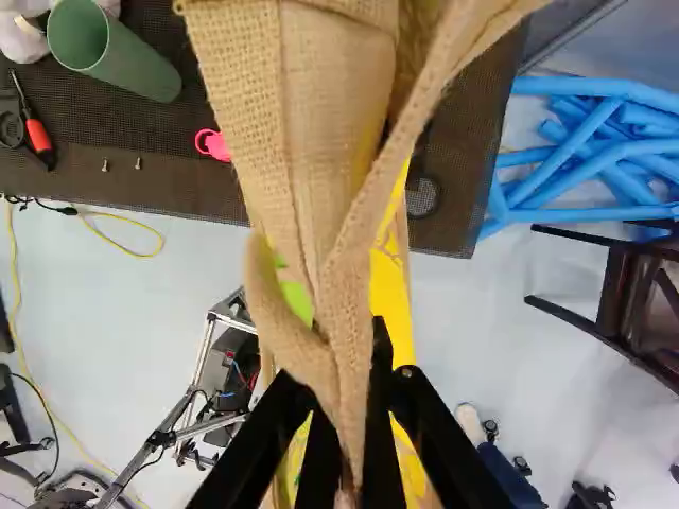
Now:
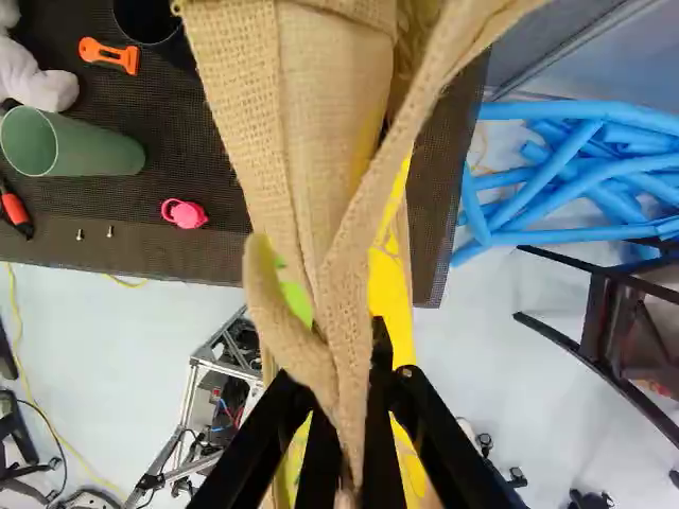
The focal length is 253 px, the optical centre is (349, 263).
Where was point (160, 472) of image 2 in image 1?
[171, 429]
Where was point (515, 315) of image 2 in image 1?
[526, 298]
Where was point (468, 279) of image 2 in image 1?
[483, 257]
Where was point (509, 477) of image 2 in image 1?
[514, 465]
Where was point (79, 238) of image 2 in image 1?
[104, 169]
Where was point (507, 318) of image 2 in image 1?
[519, 301]
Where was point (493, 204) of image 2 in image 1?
[511, 182]
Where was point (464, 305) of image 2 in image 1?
[475, 287]
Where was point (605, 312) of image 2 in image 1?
[623, 285]
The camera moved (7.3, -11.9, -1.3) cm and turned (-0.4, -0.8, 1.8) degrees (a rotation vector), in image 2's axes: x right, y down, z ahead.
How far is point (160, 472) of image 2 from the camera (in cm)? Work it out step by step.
Same point in image 1: (171, 429)
Lens distortion: too large to triangulate
Depth ≈ 62.2 cm
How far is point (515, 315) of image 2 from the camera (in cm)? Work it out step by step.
Same point in image 1: (526, 298)
Lens distortion: small
With the camera's turn undone = (526, 298) rotated by (0.4, 0.8, -1.8) degrees = (532, 291)
Disparity in y = 291 - 315 = -24 px
Pixels from centre = 291 - 263 = 28 px
Depth = (focal length × move down - pixels from centre × move ahead) / disparity = (253 × (-11.9) - 28 × (-1.3)) / (-24) = (-3010.7 - (-36.4)) / (-24) = -2974.3 / (-24) = 123.9 cm
